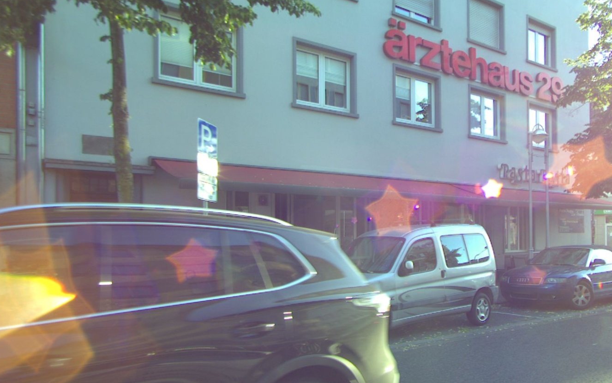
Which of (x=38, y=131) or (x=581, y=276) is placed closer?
(x=38, y=131)

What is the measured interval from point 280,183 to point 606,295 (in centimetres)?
883

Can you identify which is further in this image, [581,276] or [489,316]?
[581,276]

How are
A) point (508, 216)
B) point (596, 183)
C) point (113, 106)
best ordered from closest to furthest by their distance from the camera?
point (113, 106)
point (596, 183)
point (508, 216)

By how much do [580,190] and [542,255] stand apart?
532cm

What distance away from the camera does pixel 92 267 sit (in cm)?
254

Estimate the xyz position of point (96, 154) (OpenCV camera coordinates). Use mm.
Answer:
(-4049, -673, 8987)

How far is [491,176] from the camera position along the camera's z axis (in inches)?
618

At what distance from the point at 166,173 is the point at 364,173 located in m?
5.25

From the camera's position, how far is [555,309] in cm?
901

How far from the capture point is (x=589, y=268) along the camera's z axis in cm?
999

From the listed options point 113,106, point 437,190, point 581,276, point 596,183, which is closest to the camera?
point 113,106

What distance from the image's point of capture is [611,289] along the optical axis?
1034 cm

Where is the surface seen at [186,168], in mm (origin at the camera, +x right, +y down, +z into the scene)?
(-2277, -411, 8772)

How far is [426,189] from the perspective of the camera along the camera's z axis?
37.3 feet

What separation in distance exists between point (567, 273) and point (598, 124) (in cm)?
741

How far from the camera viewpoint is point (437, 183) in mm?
13106

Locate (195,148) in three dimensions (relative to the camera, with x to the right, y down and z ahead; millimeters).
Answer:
(-1389, -507, 5809)

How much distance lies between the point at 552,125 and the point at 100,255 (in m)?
19.1

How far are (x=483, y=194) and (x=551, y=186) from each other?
7130 mm

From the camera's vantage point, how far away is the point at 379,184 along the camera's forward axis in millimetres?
10869

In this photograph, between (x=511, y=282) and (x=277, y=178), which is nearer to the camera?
(x=277, y=178)

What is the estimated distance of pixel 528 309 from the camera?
9.06m
